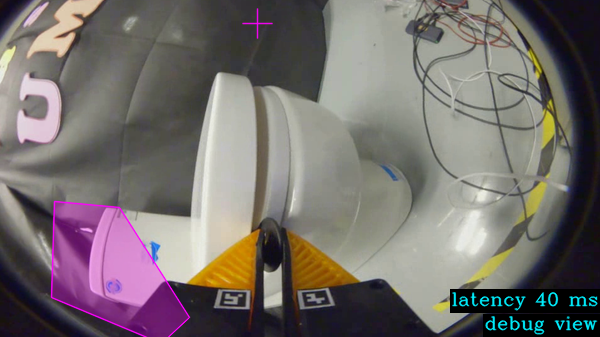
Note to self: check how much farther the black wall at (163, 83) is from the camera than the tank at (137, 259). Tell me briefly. About 179mm.
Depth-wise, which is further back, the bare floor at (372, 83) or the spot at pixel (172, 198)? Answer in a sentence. The more distant is the spot at pixel (172, 198).
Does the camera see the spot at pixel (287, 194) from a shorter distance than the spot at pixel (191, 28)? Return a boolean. true
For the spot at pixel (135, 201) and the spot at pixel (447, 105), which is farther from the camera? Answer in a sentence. The spot at pixel (135, 201) is the farther one.
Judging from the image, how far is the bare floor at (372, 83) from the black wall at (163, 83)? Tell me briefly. About 635mm, straight-line.
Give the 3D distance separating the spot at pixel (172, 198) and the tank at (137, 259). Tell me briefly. Around 362mm.
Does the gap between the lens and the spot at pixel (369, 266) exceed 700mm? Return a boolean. false
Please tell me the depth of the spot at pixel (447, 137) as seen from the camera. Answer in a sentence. Its depth is about 342mm.
